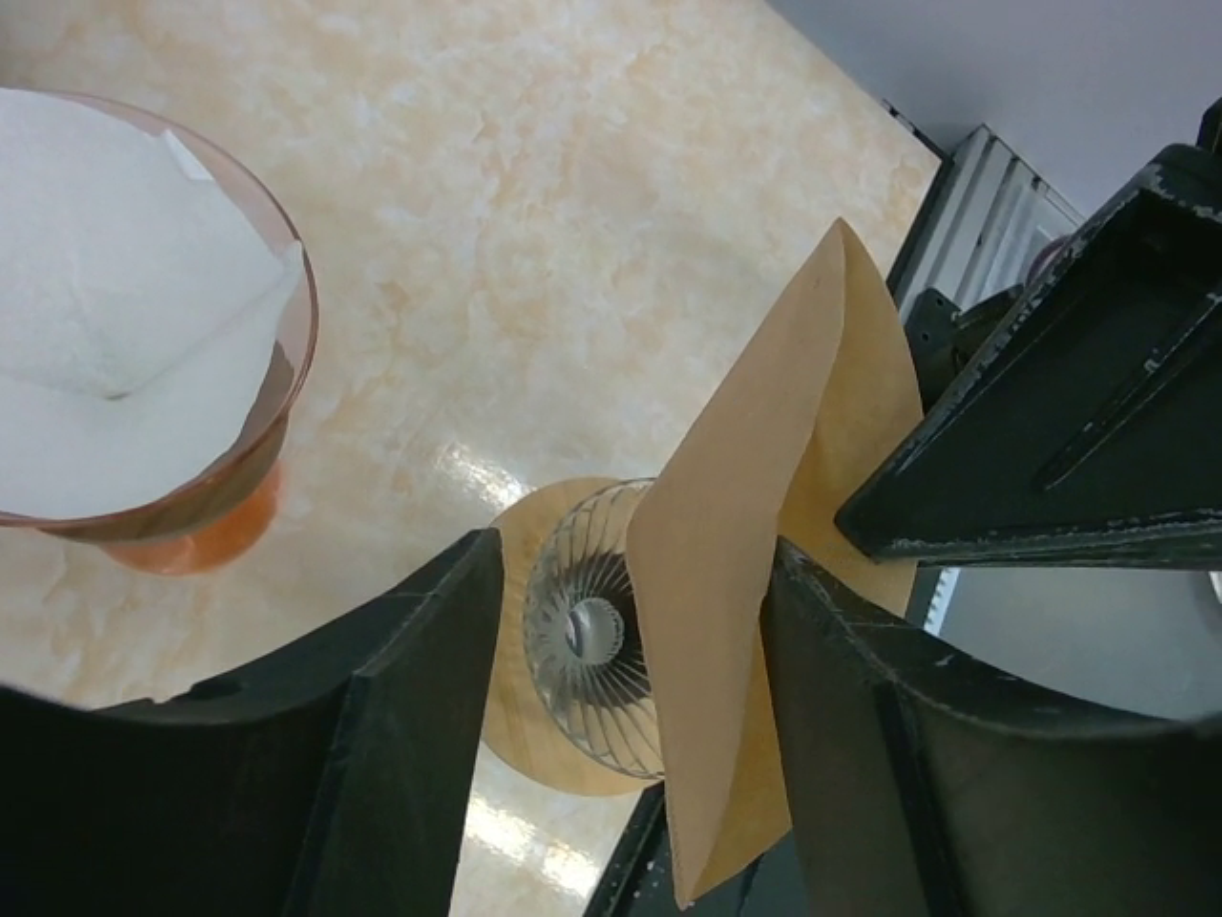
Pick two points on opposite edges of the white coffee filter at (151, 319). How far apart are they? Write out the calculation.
Actual span ≈ 9.4 cm
Edge pixels: (151, 136), (151, 501)
Span in pixels = 501 - 136 = 365 px
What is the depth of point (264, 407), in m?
0.192
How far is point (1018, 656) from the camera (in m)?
0.549
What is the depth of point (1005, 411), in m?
0.137
